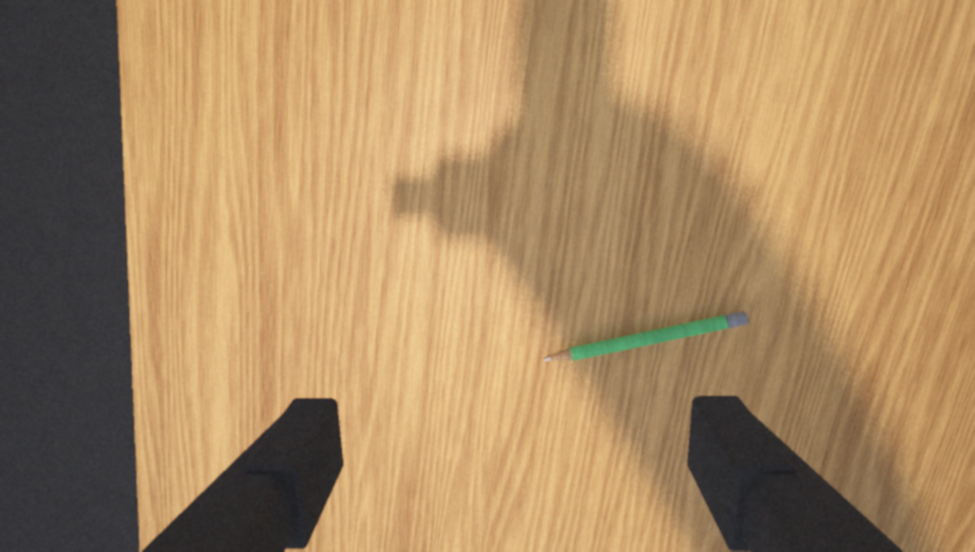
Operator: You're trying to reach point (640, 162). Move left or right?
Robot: right
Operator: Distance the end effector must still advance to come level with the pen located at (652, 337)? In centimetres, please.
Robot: 26.3 cm forward.
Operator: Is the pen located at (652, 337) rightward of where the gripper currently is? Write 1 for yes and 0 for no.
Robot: 1
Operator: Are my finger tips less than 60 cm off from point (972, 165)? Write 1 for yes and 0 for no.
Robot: 1
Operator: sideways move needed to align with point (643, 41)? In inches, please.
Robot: My estimate is 2.9 in right.
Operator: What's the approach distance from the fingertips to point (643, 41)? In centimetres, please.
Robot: 27.5 cm forward.
